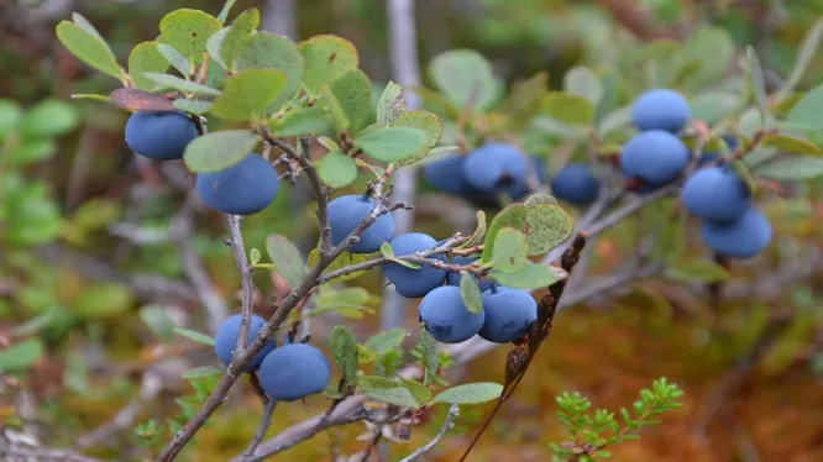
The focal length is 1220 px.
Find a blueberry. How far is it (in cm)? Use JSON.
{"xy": [240, 187], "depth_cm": 13.7}
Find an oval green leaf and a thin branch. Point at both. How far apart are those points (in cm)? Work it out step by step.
Oval green leaf: pixel (219, 150), depth: about 13.0 cm
Thin branch: pixel (408, 258), depth: about 14.5 cm
Offset across the image: about 2.3 cm
Depth offset = 14.5 - 13.0 = 1.5 cm
Distance = sqrt(offset across the image^2 + depth offset^2) = sqrt(2.3^2 + 1.5^2) = 2.7 cm
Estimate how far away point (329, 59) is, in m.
0.142
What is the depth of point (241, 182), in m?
0.137
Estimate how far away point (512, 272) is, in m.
0.140
